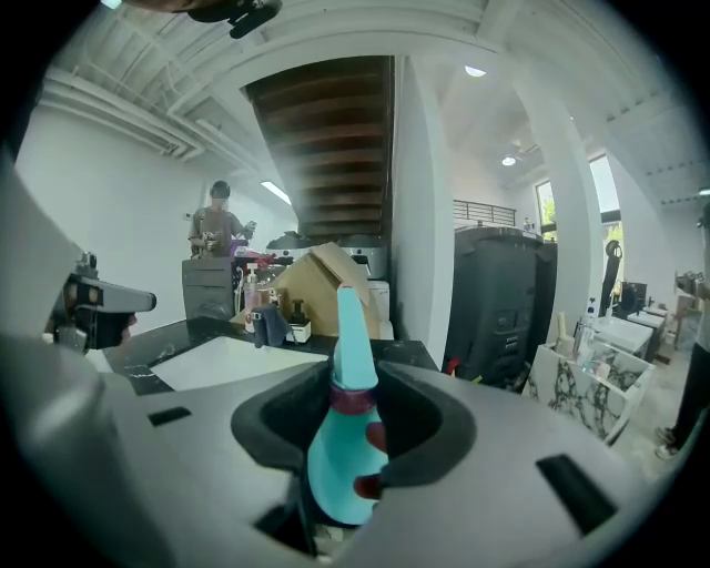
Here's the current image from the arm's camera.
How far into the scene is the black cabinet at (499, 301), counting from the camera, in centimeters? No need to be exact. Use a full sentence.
Seen from the camera, the black cabinet at (499, 301) lies at a depth of 70 cm.
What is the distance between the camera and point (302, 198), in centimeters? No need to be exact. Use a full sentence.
The distance between the lens and point (302, 198) is 201 cm.
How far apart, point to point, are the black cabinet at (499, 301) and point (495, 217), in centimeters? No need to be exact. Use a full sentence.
Between the black cabinet at (499, 301) and point (495, 217), the distance is 525 cm.
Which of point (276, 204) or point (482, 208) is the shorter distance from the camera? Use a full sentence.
Of point (276, 204) and point (482, 208), the lower depth value goes to point (276, 204).
